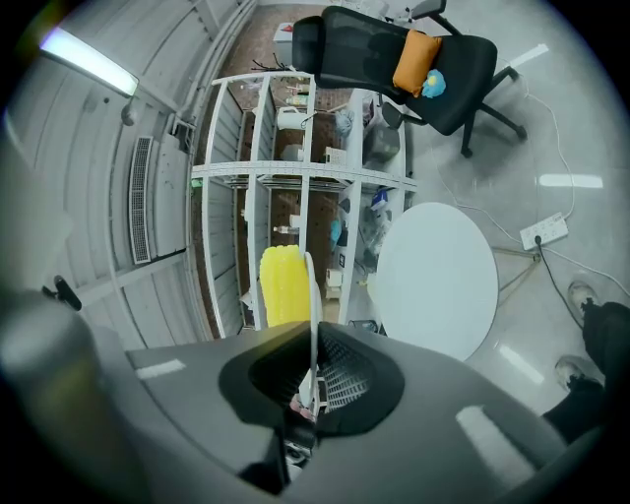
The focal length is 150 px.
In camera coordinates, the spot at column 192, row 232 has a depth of 1.9 meters.
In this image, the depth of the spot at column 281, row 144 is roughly 1.7 meters.
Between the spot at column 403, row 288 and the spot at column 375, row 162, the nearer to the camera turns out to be the spot at column 403, row 288.
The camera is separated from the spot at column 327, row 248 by 2.1 meters.
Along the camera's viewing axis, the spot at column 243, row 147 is 1.7 meters out.
